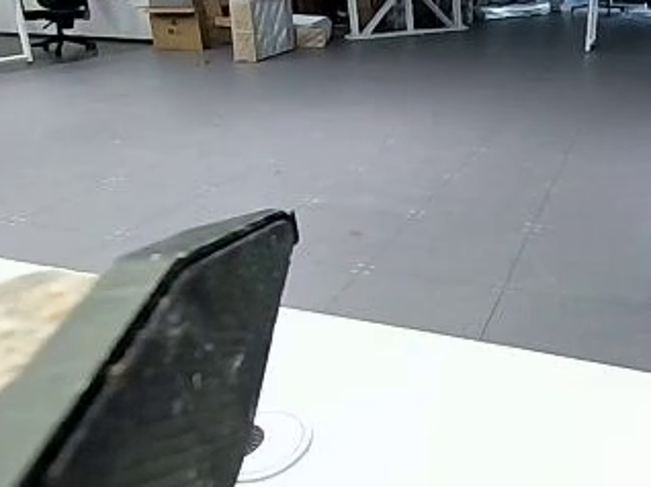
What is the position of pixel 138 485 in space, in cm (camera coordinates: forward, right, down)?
(7.0, -1.8, 2.4)

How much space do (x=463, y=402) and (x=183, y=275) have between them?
14.08 inches

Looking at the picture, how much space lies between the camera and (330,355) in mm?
470

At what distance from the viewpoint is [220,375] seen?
0.09 metres

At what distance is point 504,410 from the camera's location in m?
0.39

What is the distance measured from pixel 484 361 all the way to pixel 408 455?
98 mm

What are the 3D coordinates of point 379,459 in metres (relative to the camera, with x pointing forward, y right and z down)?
(0.373, 0.033, 0.125)

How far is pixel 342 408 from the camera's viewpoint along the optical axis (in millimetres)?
416

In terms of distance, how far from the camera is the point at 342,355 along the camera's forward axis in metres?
0.47

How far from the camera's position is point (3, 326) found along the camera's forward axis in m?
0.10

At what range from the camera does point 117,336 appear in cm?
6.9

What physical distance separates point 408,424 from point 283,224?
32.1cm

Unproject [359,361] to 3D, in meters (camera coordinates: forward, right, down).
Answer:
(0.457, 0.025, 0.084)

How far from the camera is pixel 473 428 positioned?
0.38 meters

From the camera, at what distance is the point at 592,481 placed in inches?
13.07
